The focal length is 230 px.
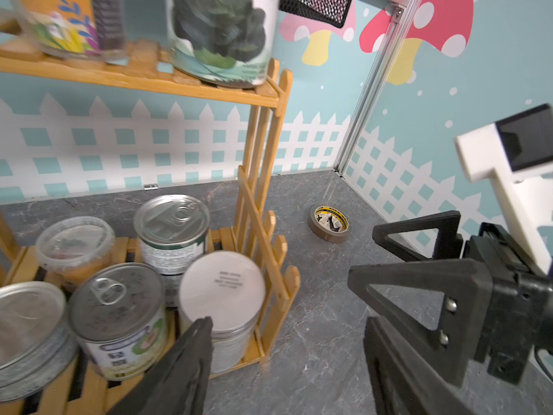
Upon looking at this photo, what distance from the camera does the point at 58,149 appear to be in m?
0.414

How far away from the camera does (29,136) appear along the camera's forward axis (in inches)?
15.20

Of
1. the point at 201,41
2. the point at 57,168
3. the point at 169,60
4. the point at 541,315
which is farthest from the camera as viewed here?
the point at 57,168

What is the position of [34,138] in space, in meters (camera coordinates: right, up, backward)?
(-0.394, 0.106, -0.390)

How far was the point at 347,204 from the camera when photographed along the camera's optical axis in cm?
62.4

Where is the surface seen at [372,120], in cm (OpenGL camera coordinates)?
(29.5, 24.8, -68.8)

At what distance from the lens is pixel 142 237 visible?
24.3cm

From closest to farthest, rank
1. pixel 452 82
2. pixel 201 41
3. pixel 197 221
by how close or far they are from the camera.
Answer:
pixel 201 41 < pixel 197 221 < pixel 452 82

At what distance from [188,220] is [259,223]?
8.2cm

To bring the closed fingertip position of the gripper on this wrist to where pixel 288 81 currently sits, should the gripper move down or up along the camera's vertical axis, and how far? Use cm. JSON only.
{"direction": "up", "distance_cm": 15.2}

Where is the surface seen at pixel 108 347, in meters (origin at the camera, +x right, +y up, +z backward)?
(-0.148, -0.115, -0.212)

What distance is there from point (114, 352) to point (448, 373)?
0.262 metres

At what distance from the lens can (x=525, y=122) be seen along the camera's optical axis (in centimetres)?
12.4

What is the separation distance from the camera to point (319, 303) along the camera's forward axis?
1.268 ft

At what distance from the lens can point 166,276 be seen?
0.271 m

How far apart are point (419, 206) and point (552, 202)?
52.2 cm

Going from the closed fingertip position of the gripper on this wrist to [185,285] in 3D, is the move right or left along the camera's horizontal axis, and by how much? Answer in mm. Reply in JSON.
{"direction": "left", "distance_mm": 96}

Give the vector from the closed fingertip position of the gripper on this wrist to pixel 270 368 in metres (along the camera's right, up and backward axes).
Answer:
(-0.011, -0.146, -0.208)

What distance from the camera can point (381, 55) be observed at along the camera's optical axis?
602 mm

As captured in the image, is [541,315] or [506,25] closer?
[541,315]

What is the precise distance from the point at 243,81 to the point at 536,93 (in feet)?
1.755

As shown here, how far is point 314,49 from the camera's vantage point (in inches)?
20.58

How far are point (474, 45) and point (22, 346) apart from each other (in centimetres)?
78.8

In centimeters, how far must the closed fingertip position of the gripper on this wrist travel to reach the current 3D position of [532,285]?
12.3

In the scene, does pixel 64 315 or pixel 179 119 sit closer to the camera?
pixel 64 315

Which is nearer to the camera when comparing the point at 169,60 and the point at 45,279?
the point at 169,60
